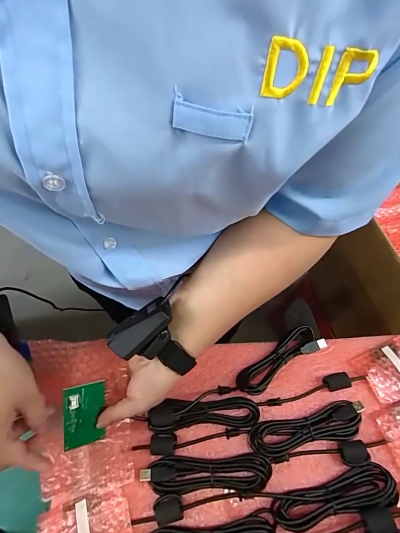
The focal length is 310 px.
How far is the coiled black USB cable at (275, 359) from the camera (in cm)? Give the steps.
Edge pixels: (220, 394), (311, 328)
Real size ≈ 16.4 cm
Apparent size = √((311 - 220)² + (394 - 328)²) = 112 px
Depth = focal length × real size / apparent size = 310 × 16.4 / 112 = 45.4 cm
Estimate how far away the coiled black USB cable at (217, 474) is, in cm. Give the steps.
Edge pixels: (149, 476), (272, 473)
Real size ≈ 15.0 cm
Apparent size = √((272 - 149)² + (476 - 473)²) = 123 px
Depth = focal length × real size / apparent size = 310 × 15.0 / 123 = 37.8 cm
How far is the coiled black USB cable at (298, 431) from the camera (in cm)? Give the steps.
Edge pixels: (249, 446), (361, 416)
Real size ≈ 14.9 cm
Apparent size = √((361 - 249)² + (446 - 416)²) = 116 px
Depth = focal length × real size / apparent size = 310 × 14.9 / 116 = 39.8 cm
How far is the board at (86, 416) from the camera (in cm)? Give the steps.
Edge pixels: (83, 384), (83, 445)
Real size ≈ 6.9 cm
Apparent size = 445 - 384 = 61 px
Depth = focal length × real size / apparent size = 310 × 6.9 / 61 = 35.1 cm
